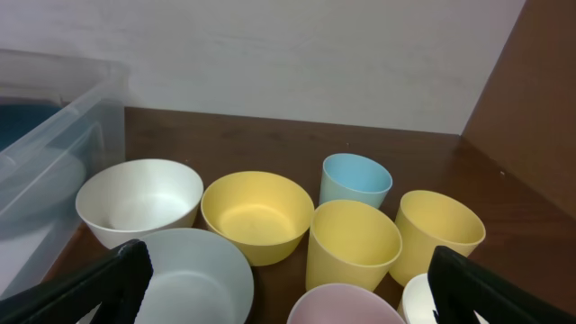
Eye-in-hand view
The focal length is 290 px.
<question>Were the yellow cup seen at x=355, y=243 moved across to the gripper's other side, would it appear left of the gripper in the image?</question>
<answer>yes</answer>
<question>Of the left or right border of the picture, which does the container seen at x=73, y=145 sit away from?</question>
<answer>right</answer>
